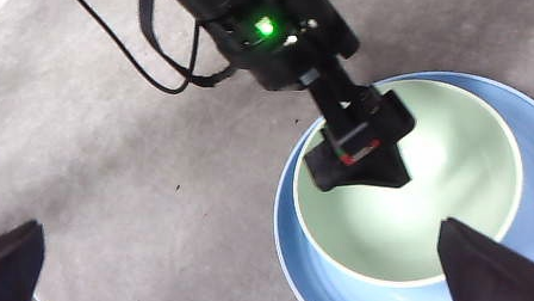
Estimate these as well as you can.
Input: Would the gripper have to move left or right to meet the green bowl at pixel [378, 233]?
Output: right
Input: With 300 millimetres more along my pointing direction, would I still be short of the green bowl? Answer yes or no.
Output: No.
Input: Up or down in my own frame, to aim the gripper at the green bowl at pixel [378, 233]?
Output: Down.
